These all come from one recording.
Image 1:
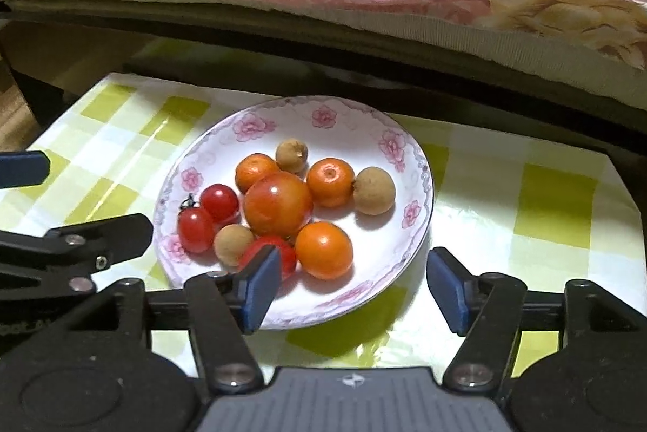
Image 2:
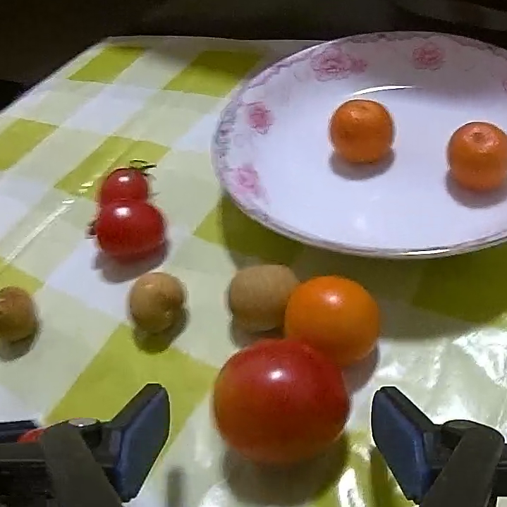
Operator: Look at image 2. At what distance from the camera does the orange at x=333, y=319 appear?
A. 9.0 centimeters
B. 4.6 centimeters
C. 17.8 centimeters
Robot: C
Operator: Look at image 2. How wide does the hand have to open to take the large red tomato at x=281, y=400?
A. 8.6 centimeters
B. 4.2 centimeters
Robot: B
